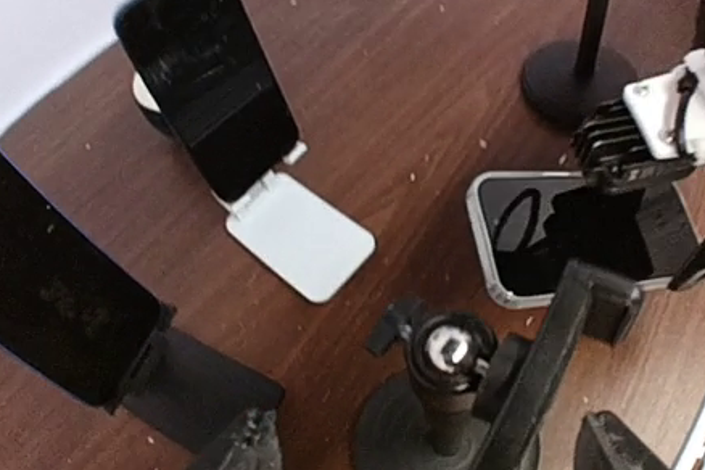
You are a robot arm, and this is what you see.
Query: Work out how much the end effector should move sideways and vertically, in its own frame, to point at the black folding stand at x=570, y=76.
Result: right: 13 cm, down: 4 cm
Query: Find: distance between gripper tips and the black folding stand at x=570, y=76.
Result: 43 cm
